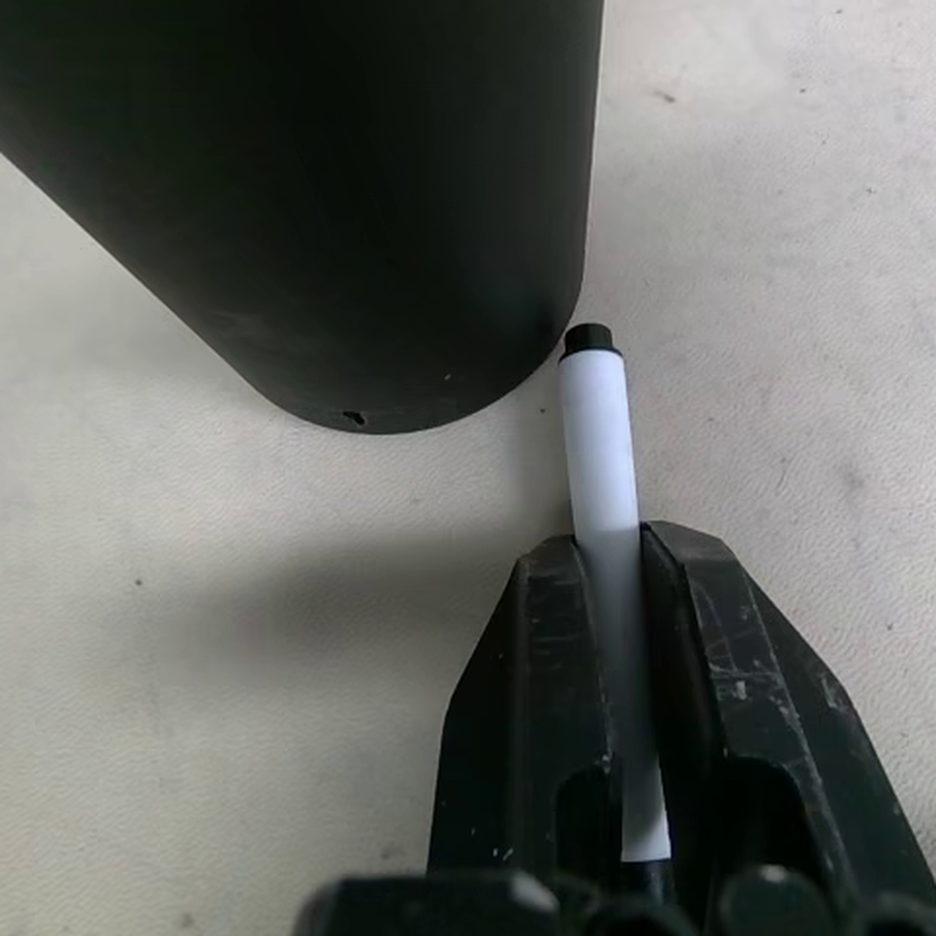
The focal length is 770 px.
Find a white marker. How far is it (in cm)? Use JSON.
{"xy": [593, 439], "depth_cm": 10.4}
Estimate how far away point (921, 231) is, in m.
0.12
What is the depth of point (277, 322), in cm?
8.5
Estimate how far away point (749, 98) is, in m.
0.14
